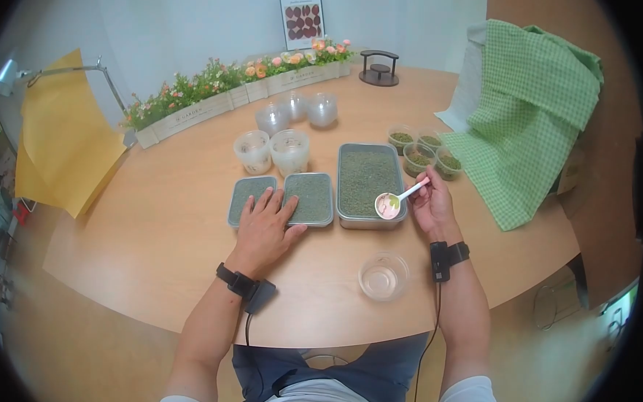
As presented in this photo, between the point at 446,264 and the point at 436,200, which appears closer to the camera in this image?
the point at 446,264

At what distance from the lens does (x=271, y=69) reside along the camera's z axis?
2.489 ft

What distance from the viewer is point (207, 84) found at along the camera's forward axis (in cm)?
62.8

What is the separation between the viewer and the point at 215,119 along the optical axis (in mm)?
774

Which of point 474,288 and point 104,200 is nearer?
point 474,288

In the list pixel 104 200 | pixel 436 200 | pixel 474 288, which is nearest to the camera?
pixel 474 288

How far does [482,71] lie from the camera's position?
51.5 centimetres

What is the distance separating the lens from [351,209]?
457mm

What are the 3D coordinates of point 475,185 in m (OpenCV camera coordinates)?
(0.438, -0.037, 0.526)

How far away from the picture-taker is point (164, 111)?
0.631 metres

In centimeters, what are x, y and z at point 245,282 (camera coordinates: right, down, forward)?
(-12.5, 13.9, 34.5)

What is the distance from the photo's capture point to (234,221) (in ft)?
1.460

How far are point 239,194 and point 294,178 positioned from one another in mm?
133

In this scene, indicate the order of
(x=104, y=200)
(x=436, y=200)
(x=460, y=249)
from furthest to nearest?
(x=104, y=200)
(x=436, y=200)
(x=460, y=249)

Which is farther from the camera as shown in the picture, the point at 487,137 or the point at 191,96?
the point at 191,96

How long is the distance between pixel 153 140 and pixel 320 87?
0.742 m

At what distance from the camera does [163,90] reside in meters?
0.612

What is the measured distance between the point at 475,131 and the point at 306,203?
665 millimetres

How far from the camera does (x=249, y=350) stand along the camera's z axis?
0.485 metres

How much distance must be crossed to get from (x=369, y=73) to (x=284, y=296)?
0.971m

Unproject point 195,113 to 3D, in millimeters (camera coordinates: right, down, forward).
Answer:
(-487, -335, 721)

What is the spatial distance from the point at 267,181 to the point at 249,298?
0.275 m

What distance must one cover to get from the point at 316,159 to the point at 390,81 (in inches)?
24.99
